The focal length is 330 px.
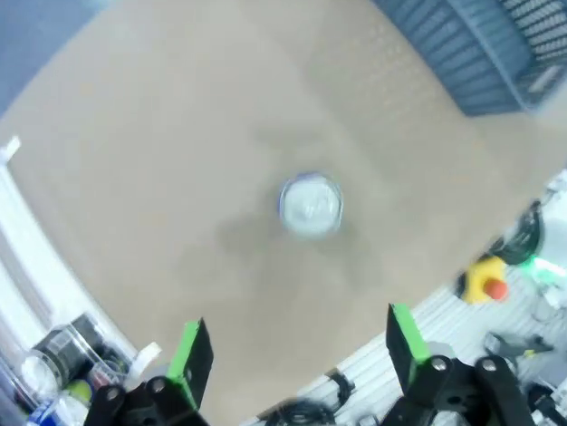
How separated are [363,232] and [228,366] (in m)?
0.253

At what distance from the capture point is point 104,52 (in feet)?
1.150

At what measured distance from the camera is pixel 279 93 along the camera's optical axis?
1.213 ft

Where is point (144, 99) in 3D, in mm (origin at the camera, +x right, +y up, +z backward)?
(-170, 141, -362)

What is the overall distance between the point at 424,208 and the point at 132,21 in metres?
0.454

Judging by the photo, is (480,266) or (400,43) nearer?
(400,43)

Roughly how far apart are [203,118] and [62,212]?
0.749ft

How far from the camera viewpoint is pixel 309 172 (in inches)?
15.07

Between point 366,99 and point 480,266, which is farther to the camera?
point 480,266

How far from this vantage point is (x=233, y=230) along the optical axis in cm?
38.6

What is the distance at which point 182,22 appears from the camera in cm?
35.2

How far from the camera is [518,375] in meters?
0.589

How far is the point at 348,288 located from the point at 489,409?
0.329 m

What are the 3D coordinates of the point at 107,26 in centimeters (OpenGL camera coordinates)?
(-23.6, 25.2, -34.6)

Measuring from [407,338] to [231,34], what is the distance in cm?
37.9

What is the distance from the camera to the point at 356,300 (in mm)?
405

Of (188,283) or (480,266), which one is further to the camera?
(480,266)

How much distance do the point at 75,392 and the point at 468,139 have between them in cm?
57.0

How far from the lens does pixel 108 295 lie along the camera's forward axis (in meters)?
0.386

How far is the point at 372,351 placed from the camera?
0.563 m

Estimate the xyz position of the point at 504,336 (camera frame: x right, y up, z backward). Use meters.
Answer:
(0.478, -0.262, -0.560)
